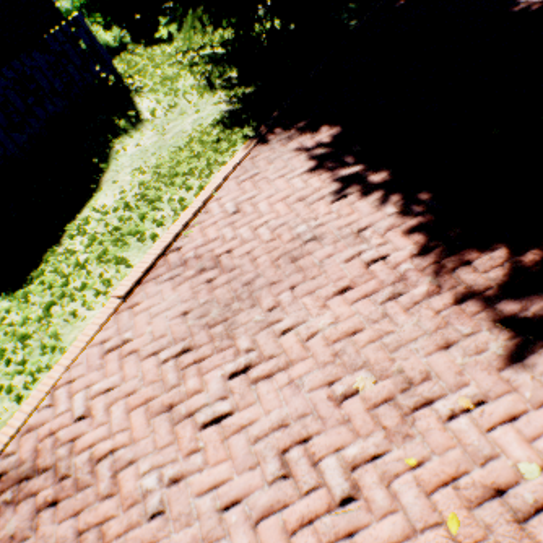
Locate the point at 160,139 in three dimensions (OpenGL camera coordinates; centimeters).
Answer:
(-191, 231, -891)

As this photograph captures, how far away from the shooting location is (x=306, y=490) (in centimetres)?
340

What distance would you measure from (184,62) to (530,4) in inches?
255

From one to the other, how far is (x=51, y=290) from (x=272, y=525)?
4.35 meters

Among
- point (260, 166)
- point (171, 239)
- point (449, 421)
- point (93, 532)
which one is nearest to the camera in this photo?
point (449, 421)

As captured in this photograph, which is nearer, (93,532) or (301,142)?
(93,532)

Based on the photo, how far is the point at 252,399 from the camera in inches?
160

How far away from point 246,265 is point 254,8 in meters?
6.74

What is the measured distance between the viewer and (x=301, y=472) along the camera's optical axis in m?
3.50

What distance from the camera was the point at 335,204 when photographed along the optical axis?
5527mm

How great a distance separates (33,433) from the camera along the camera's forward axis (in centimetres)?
477

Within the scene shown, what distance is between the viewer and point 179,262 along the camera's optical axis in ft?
19.1

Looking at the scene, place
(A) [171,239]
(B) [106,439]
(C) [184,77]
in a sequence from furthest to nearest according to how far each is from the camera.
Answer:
(C) [184,77]
(A) [171,239]
(B) [106,439]

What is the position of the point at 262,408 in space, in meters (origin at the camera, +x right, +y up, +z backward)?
(-0.06, -0.99, -3.97)

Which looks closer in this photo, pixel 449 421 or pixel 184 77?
pixel 449 421

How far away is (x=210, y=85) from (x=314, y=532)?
842 centimetres

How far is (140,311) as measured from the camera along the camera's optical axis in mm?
5444

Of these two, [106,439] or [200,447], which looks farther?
[106,439]

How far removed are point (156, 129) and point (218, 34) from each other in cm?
442

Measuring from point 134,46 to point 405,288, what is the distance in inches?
474

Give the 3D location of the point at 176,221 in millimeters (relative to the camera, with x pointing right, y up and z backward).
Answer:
(-1150, 632, -6402)

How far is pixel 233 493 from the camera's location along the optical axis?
11.8 feet

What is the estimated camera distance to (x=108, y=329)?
5.43 metres
